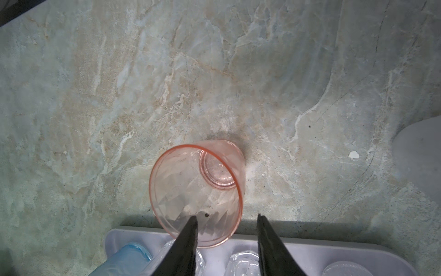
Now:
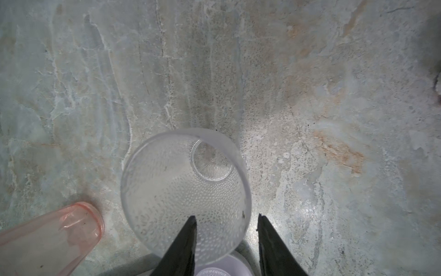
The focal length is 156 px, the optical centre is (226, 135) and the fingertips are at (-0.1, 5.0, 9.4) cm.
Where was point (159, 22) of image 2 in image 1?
out of view
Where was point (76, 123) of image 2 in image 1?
[264, 58]
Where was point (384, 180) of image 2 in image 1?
out of view
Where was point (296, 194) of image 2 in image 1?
out of view
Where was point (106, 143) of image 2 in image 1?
[289, 90]
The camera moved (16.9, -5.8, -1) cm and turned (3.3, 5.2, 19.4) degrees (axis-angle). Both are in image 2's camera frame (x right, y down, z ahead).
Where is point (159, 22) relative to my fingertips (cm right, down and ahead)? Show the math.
Match in image 1: out of view, so can't triangulate
Depth ≈ 14.9 cm
Right of the camera ≈ -6.4 cm
Down from the camera ≈ -10.2 cm
From the fingertips = (right, down, depth) − fingertips = (-6.4, -10.2, 14.9) − (-0.1, 5.0, 9.4) = (-6.3, -15.2, 5.5) cm
Between the fingers? no
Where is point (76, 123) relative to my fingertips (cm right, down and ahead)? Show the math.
Match in image 1: (264, 58)
Lens distortion: small
Corrected for the turn = (264, 58) rotated by (-3.3, -5.2, -19.4) degrees = (224, 64)
Disparity in x = 224 − 76 = 148 px
Pixels from centre = 224 − 226 = -2 px
Depth = (focal length × move right − pixels from centre × move ahead) ÷ disparity = (156 × 16.9 − (-2) × (-1)) ÷ 148 = (2636.4 − 2) ÷ 148 = 2634.4 ÷ 148 = 17.8 cm
Right of the camera = (x − centre x) × depth ÷ focal length = (76 − 226) × 17.8 ÷ 156 = -17.1 cm
Down from the camera = (y − centre y) × depth ÷ focal length = (123 − 135) × 17.8 ÷ 156 = -1.4 cm
From the fingertips = (right, down, depth) − fingertips = (-17.1, -1.4, 17.8) − (-0.1, 5.0, 9.4) = (-17.0, -6.4, 8.4) cm
Between the fingers? no
